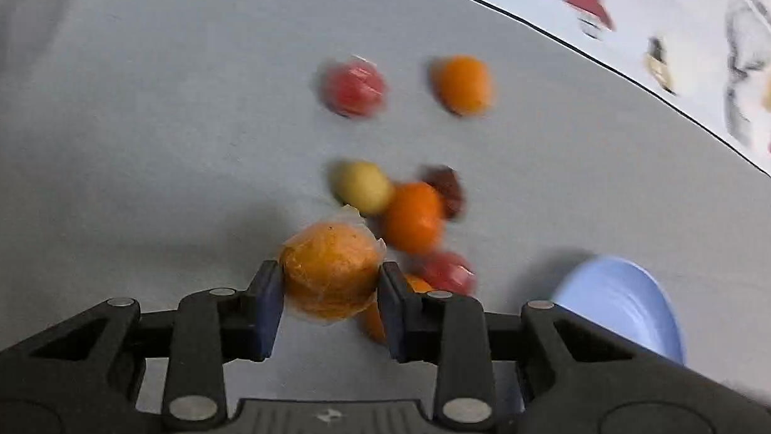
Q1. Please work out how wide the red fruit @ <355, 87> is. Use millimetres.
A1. About 35 mm across.

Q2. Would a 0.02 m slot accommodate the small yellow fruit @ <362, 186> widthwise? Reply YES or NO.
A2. NO

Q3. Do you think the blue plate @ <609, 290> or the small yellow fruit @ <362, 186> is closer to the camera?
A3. The small yellow fruit, I think.

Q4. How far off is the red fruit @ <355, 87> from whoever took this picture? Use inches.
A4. The camera is 10.1 in from the red fruit @ <355, 87>.

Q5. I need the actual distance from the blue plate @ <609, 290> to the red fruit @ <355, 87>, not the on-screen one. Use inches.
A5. About 9.1 in.

